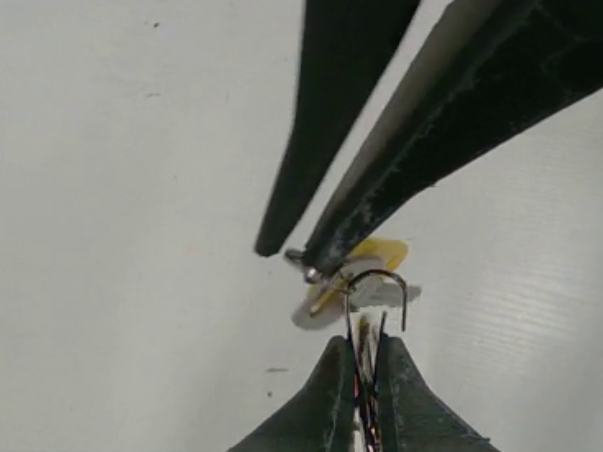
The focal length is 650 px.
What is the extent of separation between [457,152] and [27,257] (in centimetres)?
48.4

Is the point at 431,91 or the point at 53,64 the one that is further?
the point at 53,64

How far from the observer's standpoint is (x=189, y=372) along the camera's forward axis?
451 mm

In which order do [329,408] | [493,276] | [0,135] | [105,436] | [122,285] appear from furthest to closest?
[0,135] → [122,285] → [105,436] → [493,276] → [329,408]

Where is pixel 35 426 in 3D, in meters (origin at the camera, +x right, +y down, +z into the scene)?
(-0.187, 0.142, 0.467)

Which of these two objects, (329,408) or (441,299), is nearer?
(329,408)

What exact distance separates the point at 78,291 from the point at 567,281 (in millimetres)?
355

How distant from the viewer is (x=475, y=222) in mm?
436

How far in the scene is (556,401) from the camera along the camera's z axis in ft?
1.227

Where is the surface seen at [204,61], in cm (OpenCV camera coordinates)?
(-7.9, -13.6, 56.2)

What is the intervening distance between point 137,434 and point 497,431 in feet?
0.789

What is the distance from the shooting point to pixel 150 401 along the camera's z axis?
45.0 centimetres

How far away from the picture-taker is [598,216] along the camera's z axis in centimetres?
41.3

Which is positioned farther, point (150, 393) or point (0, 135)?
point (0, 135)

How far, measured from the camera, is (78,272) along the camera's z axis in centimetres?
51.1

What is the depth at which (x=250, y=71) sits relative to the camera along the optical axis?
0.544 m

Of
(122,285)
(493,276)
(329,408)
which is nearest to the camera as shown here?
(329,408)

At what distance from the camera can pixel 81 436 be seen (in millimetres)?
454

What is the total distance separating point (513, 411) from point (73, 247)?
0.351m

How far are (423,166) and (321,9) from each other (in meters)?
0.035

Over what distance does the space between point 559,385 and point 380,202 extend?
0.311m

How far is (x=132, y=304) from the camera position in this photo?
0.486m

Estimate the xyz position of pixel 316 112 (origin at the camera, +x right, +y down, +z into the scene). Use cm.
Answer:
(0.3, -1.8, 10.7)
